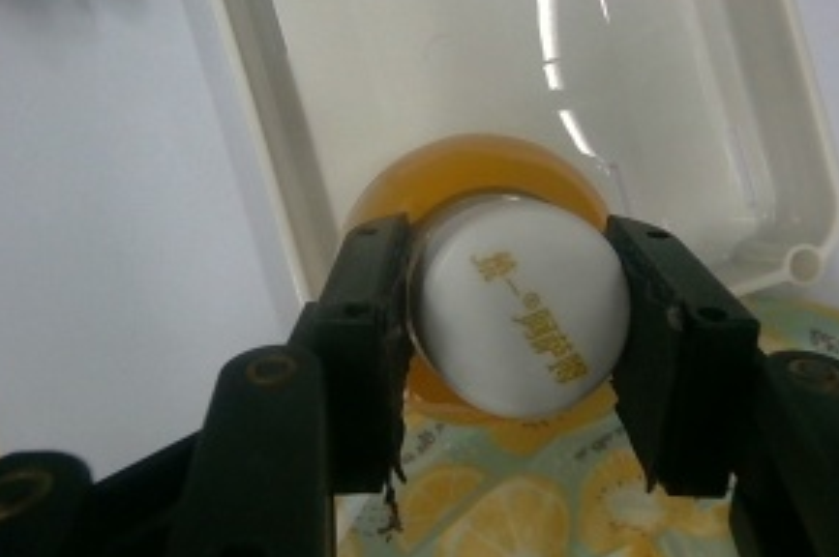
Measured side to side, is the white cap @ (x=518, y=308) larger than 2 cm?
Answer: yes
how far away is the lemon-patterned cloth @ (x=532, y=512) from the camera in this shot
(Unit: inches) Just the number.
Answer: 7.3
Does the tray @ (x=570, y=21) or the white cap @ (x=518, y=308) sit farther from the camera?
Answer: tray
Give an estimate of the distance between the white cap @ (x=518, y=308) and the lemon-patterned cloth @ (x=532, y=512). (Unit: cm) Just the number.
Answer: 12.0
